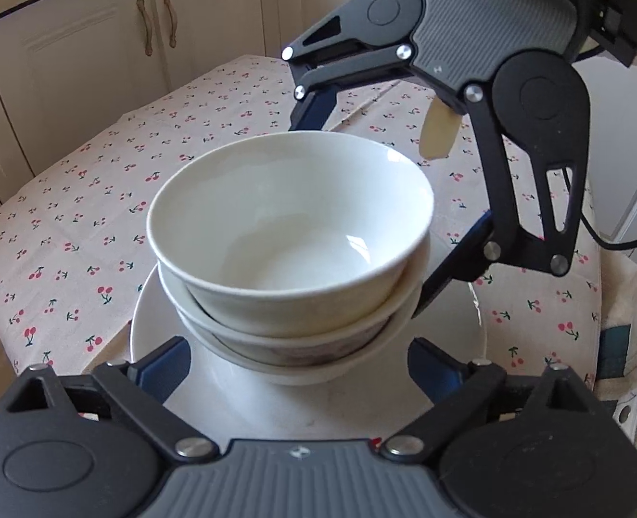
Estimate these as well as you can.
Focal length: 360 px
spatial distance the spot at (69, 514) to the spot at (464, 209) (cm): 31
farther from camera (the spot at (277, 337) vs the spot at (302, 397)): spot at (302, 397)
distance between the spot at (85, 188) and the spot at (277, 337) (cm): 33
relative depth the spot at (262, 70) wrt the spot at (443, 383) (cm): 41
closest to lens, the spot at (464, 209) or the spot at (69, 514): spot at (69, 514)
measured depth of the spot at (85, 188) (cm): 32
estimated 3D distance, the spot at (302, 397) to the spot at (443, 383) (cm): 9
